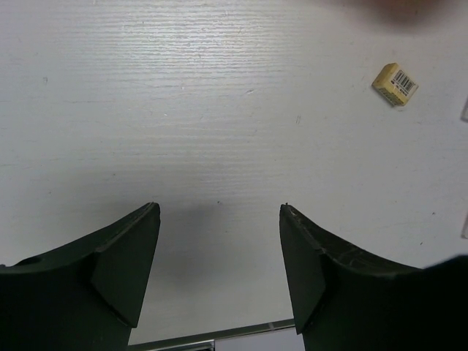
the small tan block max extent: 3.5 cm
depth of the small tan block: 24.3 cm
